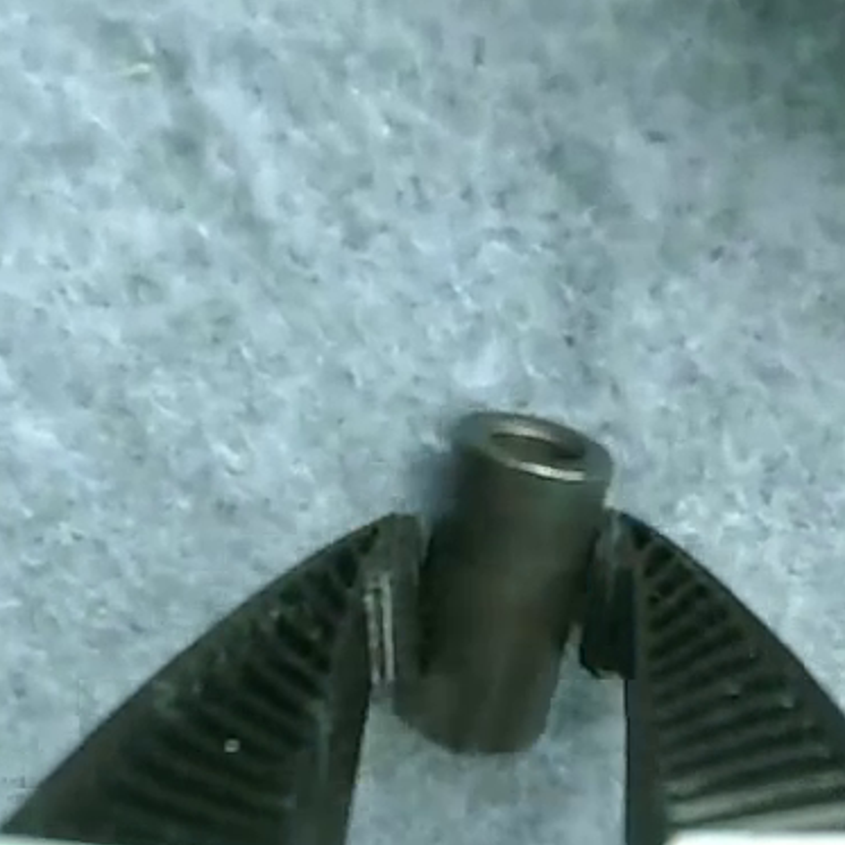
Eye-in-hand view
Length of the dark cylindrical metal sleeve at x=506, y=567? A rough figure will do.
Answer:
4cm.
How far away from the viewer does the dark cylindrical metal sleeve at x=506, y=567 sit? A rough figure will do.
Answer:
11cm.
